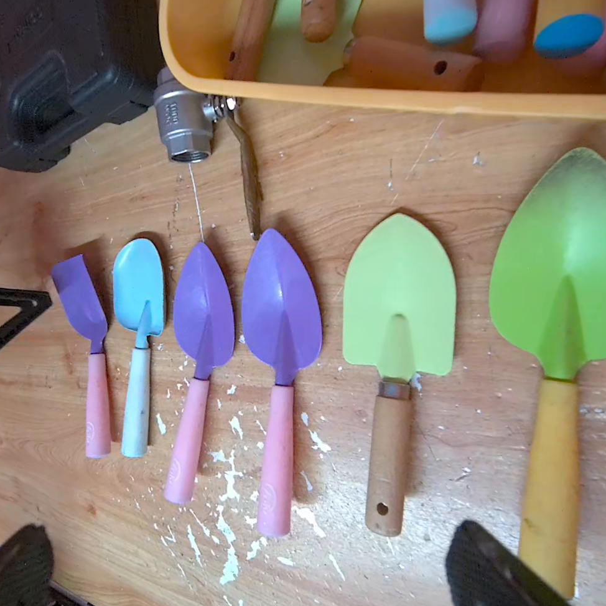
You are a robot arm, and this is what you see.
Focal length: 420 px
in this photo, which way does the white handle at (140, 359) have to slide to end up at the shovel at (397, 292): right or left?
Answer: right
In this image, would the shallow yellow-orange plastic storage box at (389, 4) be right or left of the white handle?
Answer: right
To increase the distance from the shallow yellow-orange plastic storage box at (389, 4), which vertical direction in the image should the gripper take?
Answer: down
Against the white handle, is the shallow yellow-orange plastic storage box at (389, 4) farther from or nearer to the camera? Reply farther or closer.
Answer: closer
If the robot picked up the shovel and carried it to the white handle, would that object end up farther from the camera or closer to it than where it started?
Answer: farther
